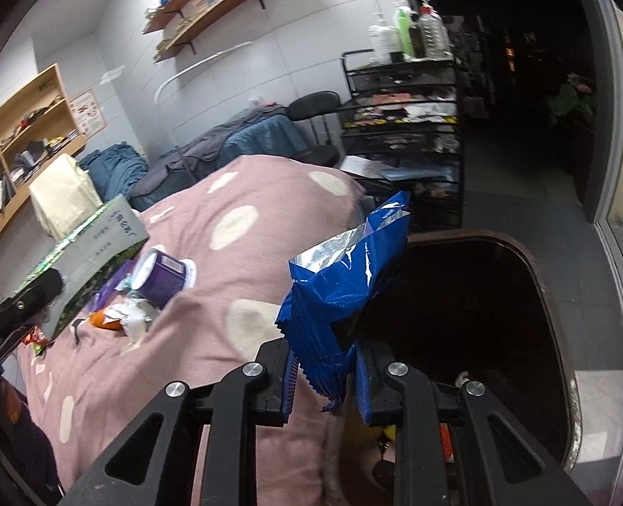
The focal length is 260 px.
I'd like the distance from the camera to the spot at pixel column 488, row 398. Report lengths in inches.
About 2.2 in from the camera.
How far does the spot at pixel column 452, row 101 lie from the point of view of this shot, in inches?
The spot at pixel column 452, row 101 sits about 19.6 in away.
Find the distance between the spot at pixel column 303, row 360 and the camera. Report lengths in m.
About 0.093 m.
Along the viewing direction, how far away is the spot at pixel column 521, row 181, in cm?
126.1 cm.
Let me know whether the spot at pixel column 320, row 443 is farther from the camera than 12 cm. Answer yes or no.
yes
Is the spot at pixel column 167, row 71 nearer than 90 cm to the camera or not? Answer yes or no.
no
